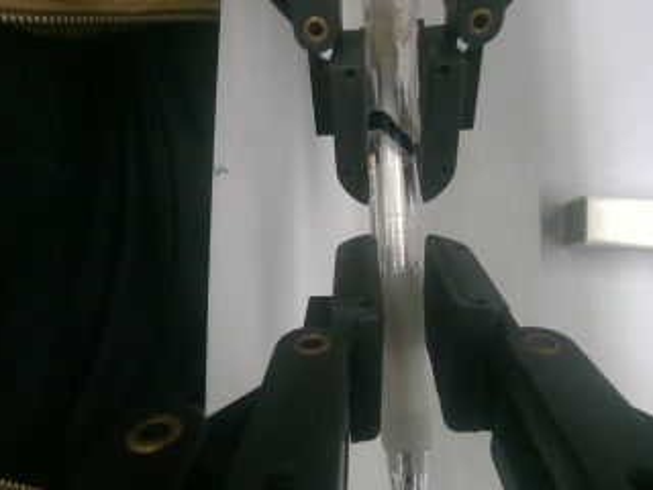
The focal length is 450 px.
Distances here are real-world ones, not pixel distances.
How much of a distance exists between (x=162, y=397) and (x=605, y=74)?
0.852 feet

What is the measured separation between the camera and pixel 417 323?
8.7 centimetres

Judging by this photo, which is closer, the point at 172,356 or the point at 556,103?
the point at 556,103

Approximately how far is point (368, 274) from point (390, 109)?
0.037 meters

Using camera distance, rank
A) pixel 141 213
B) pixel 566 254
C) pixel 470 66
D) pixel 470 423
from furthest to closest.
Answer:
pixel 141 213
pixel 566 254
pixel 470 66
pixel 470 423

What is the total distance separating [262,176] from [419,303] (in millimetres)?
118

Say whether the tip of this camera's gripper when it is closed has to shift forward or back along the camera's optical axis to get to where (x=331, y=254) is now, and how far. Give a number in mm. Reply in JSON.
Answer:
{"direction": "forward", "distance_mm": 75}

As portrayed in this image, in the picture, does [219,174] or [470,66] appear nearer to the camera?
[470,66]

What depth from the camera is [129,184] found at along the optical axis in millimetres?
211

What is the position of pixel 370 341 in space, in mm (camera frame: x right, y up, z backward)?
(7, -16, -71)

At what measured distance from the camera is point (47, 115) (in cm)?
19.6

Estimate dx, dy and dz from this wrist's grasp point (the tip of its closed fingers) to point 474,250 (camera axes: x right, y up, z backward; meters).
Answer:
(0.048, 0.004, -0.074)

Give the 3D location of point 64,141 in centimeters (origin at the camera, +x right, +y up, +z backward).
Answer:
(-11.3, 4.5, -19.7)

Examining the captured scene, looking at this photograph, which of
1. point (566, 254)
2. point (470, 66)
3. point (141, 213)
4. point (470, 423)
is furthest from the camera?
point (141, 213)

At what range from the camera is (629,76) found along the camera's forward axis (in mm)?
191

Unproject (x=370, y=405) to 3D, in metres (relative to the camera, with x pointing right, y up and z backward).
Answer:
(0.007, -0.027, -0.073)

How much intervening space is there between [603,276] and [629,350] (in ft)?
0.109

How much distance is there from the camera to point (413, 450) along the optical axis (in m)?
0.086

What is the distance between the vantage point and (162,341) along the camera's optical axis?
22.2cm

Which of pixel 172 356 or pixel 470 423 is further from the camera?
pixel 172 356

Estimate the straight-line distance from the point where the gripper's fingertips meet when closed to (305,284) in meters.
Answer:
0.078

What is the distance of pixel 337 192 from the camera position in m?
0.188

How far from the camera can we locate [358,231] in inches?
7.35

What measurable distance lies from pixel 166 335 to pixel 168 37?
0.485ft

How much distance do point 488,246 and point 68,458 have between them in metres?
0.214

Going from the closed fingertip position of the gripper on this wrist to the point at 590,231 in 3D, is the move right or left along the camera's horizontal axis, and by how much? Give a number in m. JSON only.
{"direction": "right", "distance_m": 0.088}

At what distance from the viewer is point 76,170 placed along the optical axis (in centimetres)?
20.0
